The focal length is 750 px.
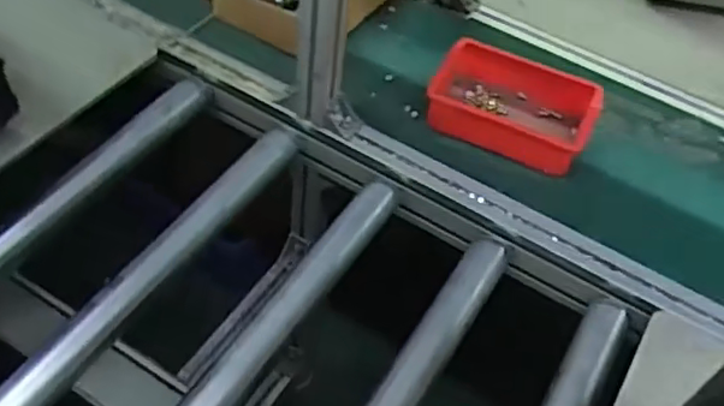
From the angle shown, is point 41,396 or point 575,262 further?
point 575,262

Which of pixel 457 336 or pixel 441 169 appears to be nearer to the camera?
pixel 457 336

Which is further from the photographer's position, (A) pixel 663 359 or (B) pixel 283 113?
(B) pixel 283 113

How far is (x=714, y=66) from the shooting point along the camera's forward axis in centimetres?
109.7

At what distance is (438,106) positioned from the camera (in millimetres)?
933

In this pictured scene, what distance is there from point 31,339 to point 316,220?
0.42 metres

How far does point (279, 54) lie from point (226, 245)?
1.767 feet

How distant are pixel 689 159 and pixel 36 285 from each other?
85.2 centimetres

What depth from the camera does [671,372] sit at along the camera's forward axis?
2.473 ft

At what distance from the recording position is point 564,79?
96.1cm

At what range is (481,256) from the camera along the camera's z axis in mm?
855

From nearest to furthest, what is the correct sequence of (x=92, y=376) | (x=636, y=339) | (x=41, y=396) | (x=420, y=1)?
(x=41, y=396), (x=636, y=339), (x=92, y=376), (x=420, y=1)

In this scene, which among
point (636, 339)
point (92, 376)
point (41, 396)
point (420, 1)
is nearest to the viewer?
point (41, 396)

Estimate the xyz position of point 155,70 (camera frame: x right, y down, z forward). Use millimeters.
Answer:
(-290, -187, 1047)

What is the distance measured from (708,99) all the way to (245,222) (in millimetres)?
849

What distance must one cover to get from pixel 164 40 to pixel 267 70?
0.16 metres

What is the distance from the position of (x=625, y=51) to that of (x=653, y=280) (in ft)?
1.38

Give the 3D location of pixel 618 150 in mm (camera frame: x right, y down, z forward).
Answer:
(319, -65, 926)

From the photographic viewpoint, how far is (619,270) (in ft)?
2.80

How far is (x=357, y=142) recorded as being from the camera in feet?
3.10

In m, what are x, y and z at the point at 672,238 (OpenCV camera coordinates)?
(0.353, 0.040, 0.847)

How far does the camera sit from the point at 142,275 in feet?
2.67

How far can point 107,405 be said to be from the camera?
0.94 metres
